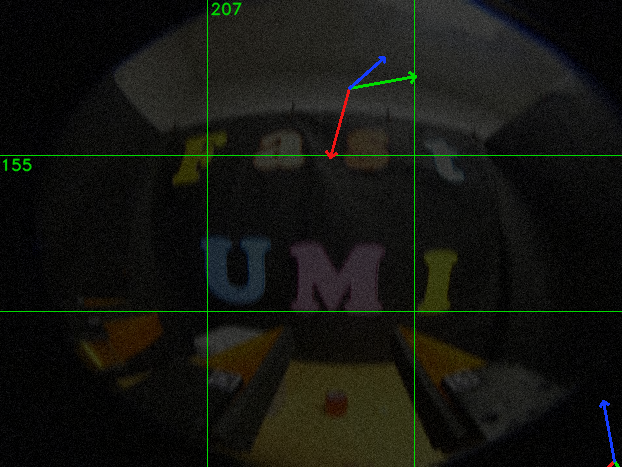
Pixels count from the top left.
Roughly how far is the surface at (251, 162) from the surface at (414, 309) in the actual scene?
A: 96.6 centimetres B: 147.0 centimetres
A
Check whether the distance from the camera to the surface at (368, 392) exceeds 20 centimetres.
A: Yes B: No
A
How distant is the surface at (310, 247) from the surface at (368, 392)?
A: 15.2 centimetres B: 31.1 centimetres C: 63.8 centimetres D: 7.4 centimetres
C
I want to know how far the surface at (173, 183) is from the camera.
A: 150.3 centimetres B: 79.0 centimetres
B
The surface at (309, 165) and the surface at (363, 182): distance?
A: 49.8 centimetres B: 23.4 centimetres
B
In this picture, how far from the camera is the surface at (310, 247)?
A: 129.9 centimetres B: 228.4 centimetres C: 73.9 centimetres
C
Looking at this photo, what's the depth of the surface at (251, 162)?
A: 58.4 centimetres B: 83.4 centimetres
B
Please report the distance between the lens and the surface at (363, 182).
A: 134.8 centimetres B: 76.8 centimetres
B
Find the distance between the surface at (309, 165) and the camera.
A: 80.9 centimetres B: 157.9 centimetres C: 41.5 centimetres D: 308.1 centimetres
A
